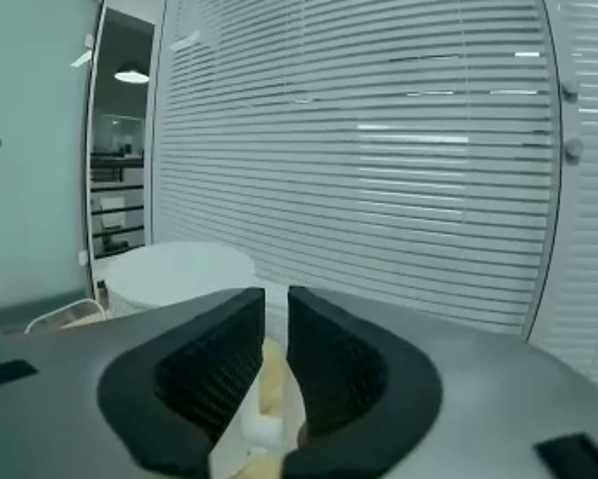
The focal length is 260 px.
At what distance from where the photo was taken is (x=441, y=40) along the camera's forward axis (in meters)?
0.372

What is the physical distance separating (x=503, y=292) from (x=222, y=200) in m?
0.697

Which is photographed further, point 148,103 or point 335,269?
point 148,103

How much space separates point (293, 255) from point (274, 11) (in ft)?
2.093

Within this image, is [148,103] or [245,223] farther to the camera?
[148,103]

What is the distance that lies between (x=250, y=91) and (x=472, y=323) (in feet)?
2.421

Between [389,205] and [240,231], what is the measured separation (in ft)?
1.308

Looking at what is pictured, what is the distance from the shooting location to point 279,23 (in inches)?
19.93

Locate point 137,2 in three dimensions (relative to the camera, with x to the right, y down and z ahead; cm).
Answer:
(-124.4, -171.3, 121.7)

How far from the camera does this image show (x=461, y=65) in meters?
0.372

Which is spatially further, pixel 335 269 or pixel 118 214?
pixel 118 214

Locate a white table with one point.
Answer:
(179, 271)

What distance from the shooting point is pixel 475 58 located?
35.6 centimetres

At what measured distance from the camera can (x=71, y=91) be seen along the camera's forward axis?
1.071 m

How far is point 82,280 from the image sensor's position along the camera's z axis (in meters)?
1.493

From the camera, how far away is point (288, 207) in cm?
62.6

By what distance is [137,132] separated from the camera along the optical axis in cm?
183.5

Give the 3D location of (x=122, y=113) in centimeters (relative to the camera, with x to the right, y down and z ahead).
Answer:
(-144.1, -93.4, 166.2)
